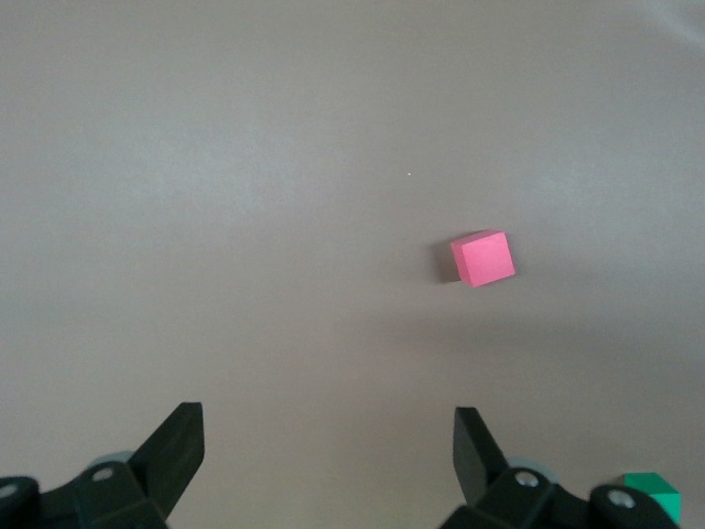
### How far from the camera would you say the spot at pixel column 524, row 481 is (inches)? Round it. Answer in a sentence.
The depth of the spot at pixel column 524, row 481 is 4 inches.

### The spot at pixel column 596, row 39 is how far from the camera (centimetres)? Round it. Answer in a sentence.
The depth of the spot at pixel column 596, row 39 is 58 centimetres.

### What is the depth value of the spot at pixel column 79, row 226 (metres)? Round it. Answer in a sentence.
In this image, the depth of the spot at pixel column 79, row 226 is roughly 0.61 metres.

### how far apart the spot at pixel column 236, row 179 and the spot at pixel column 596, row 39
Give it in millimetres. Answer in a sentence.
Between the spot at pixel column 236, row 179 and the spot at pixel column 596, row 39, the distance is 534 millimetres.

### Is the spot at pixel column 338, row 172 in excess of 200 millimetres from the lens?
yes

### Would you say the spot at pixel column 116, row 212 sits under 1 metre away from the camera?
yes

